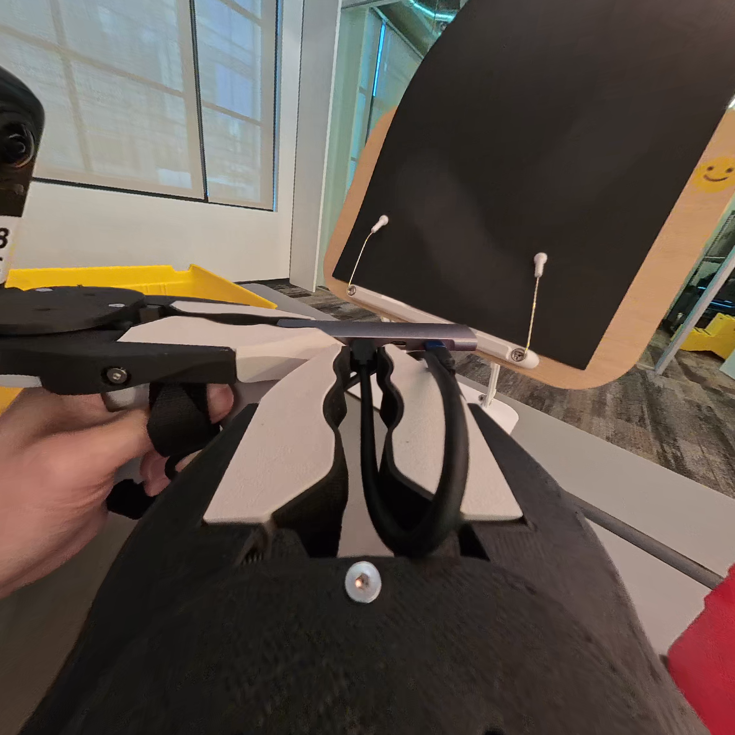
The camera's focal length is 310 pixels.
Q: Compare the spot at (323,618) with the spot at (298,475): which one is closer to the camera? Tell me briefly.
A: The nearer one is the spot at (323,618).
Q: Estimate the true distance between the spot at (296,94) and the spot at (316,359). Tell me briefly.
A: Around 150.9 in, point to point.
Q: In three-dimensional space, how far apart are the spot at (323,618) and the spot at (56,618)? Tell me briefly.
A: Straight line: 9.2 in.
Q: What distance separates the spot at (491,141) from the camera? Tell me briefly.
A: The spot at (491,141) sits about 12.2 in away.
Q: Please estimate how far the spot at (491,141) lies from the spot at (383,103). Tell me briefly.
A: Straight line: 184.6 in.
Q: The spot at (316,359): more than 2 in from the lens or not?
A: Yes.
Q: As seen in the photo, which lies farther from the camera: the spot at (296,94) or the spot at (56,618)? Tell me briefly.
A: The spot at (296,94) is farther.
